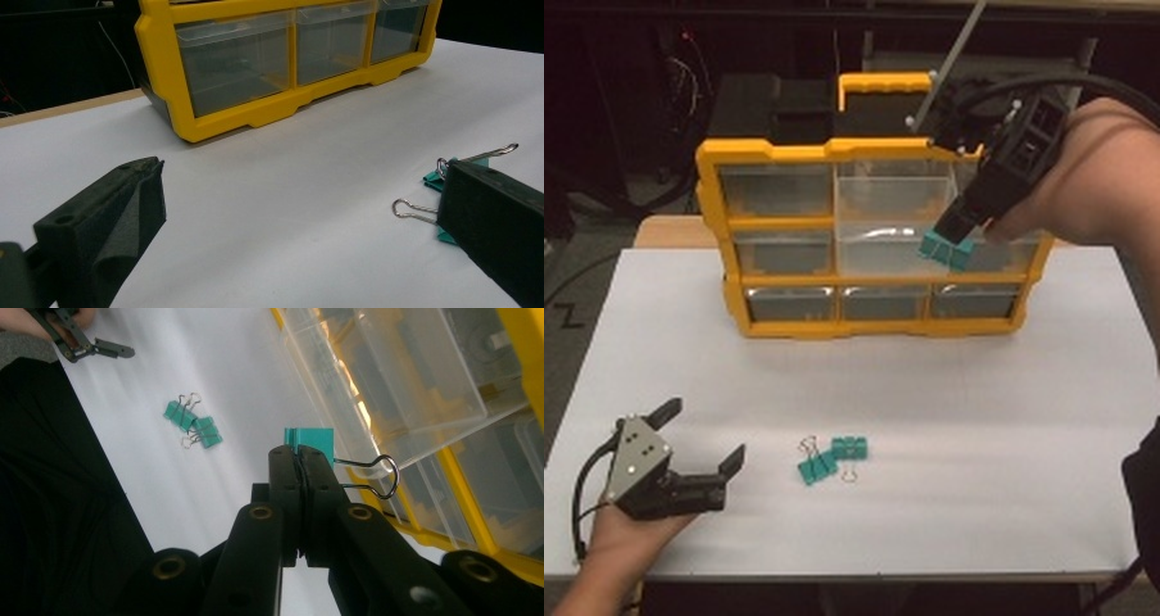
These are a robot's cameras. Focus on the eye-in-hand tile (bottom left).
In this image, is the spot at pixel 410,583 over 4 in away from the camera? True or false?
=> False
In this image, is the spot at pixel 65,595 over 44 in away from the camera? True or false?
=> False
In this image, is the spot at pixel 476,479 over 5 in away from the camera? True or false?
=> True
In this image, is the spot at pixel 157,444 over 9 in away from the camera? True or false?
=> True
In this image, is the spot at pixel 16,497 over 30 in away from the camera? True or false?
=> False
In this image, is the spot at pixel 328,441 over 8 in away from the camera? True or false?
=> False
